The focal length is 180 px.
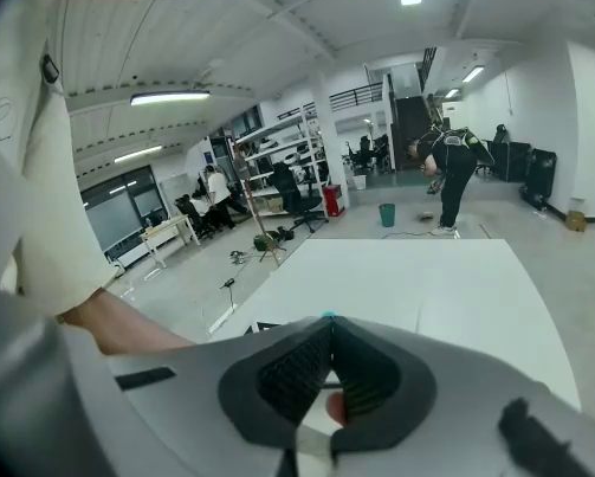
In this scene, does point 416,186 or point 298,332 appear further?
point 416,186

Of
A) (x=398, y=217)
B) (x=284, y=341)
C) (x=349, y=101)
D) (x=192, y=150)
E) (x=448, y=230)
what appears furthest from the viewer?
(x=192, y=150)

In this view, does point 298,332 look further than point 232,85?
No

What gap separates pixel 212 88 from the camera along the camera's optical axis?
276.3 cm

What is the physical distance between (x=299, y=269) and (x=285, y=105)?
512.9cm

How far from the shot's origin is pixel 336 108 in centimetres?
445.0

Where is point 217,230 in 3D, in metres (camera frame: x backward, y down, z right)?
(-4.866, -0.216, -2.229)

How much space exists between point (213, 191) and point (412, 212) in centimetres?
433.8

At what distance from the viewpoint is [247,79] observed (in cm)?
292.9

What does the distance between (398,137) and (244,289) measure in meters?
5.241

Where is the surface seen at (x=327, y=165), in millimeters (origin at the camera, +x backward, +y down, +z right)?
(-3403, -1491, 567)

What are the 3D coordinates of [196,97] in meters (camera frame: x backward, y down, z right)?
(-2.362, -2.259, -1.760)

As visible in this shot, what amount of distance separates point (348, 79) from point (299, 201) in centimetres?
397.9

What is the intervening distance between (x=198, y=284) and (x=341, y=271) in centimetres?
271.4

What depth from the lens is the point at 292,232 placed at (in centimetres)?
315.3

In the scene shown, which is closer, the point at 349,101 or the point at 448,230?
the point at 448,230

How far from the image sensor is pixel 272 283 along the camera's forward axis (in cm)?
61.1

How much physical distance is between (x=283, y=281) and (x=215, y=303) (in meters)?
1.872

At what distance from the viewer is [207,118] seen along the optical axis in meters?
4.212

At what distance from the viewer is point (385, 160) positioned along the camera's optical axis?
454.5 centimetres

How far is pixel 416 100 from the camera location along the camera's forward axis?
3.504m

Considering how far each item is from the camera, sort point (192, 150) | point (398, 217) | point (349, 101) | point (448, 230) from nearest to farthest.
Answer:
point (448, 230) → point (398, 217) → point (349, 101) → point (192, 150)

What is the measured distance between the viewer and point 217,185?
4168 millimetres
